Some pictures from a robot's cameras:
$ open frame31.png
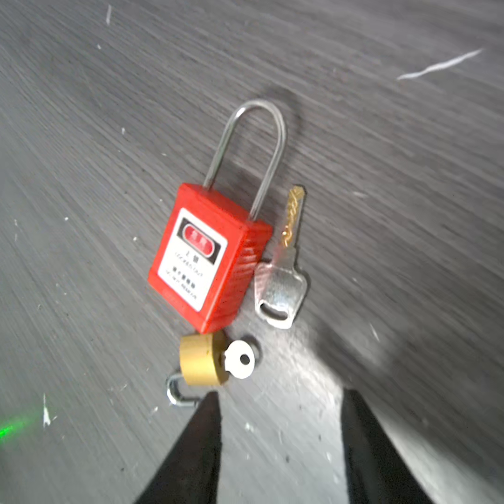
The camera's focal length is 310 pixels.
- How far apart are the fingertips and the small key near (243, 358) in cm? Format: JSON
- {"answer_cm": 4.4}
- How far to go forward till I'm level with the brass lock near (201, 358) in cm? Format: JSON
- {"answer_cm": 3.6}
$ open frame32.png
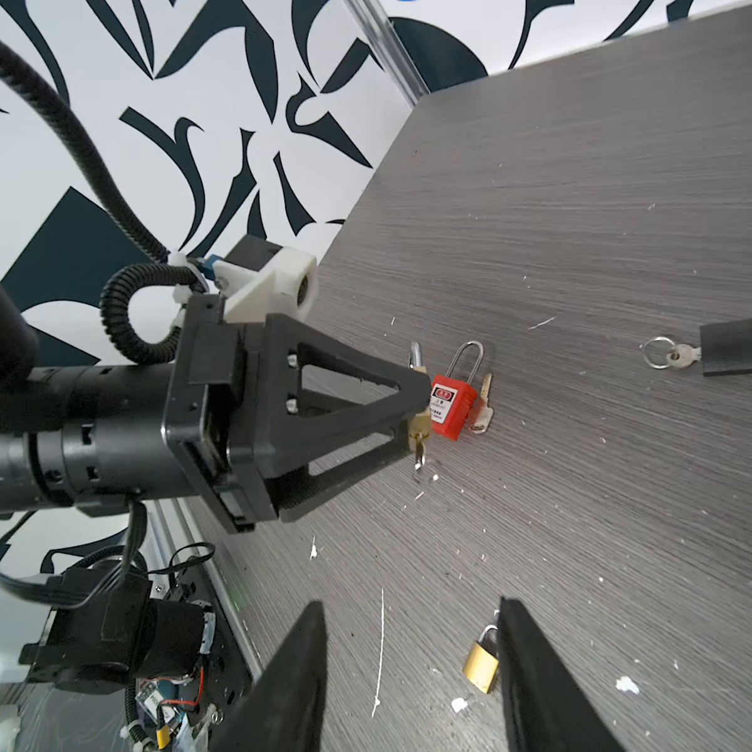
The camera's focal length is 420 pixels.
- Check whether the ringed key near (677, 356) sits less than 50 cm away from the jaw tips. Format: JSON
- {"answer": true}
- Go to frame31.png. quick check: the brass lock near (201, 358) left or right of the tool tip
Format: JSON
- {"answer": "left"}
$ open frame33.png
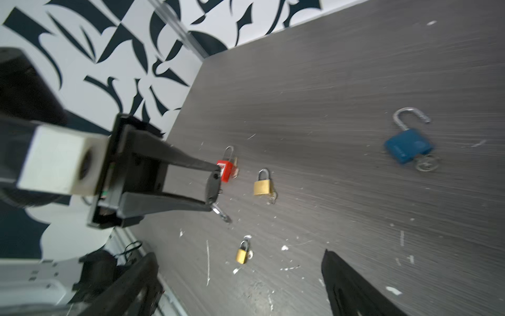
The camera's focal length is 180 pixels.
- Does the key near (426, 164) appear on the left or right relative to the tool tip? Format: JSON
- {"answer": "right"}
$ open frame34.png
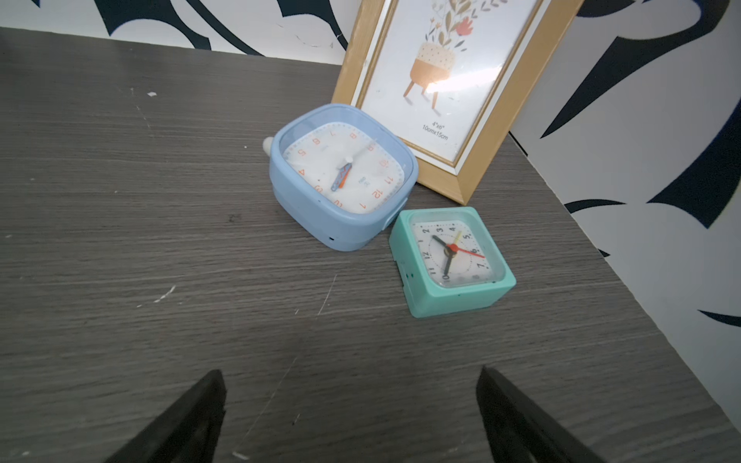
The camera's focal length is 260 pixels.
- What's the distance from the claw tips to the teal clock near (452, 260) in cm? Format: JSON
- {"answer_cm": 9.7}
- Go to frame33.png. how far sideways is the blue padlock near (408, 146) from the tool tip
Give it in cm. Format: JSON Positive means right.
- {"right_cm": 22.7}
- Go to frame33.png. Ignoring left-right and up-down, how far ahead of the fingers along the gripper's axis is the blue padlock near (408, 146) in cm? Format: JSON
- {"answer_cm": 15.5}
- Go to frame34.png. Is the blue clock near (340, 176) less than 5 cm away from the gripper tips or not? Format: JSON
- {"answer": false}
